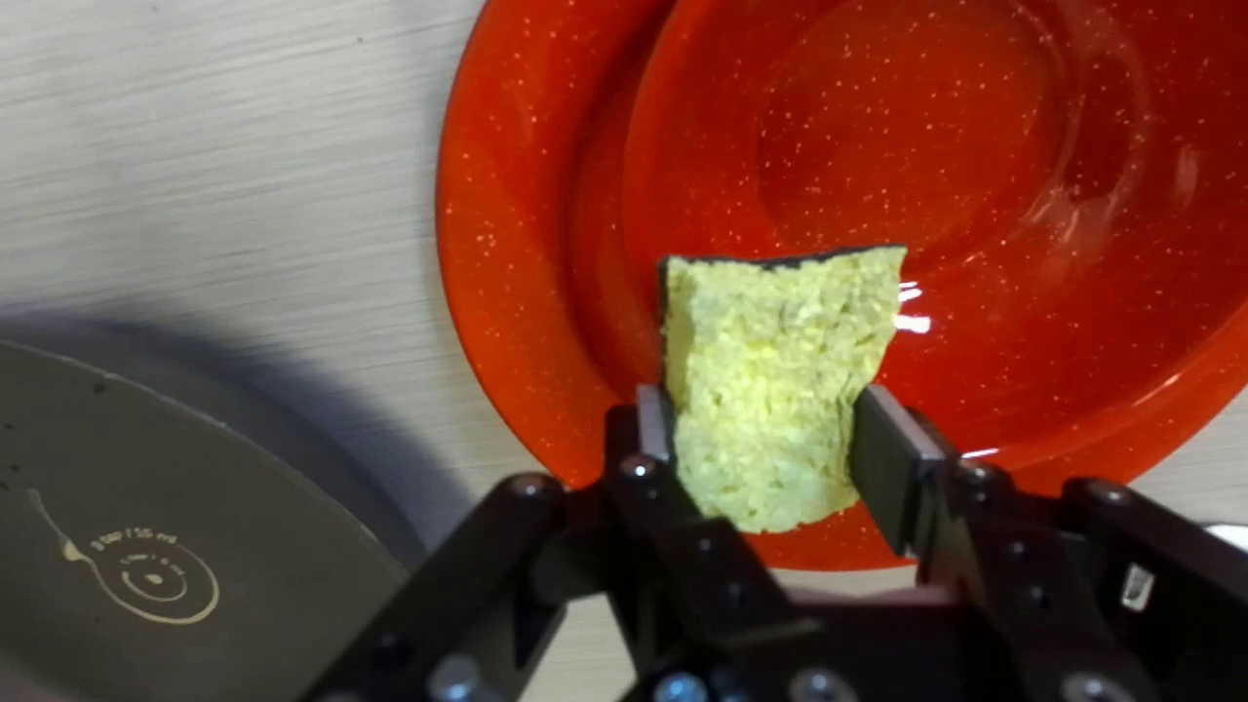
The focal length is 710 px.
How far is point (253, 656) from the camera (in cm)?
34.9
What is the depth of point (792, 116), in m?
0.210
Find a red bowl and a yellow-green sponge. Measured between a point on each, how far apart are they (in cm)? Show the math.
Red bowl: at (907, 136), depth ≈ 21.0 cm
Yellow-green sponge: at (780, 361), depth ≈ 15.1 cm
Offset in the image plane ≈ 8.2 cm
Depth offset = 21.0 - 15.1 = 5.9 cm
Distance = √(offset in the image plane² + depth offset²) = √(8.2² + 5.9²) = 10.1 cm
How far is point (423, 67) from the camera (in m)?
0.211
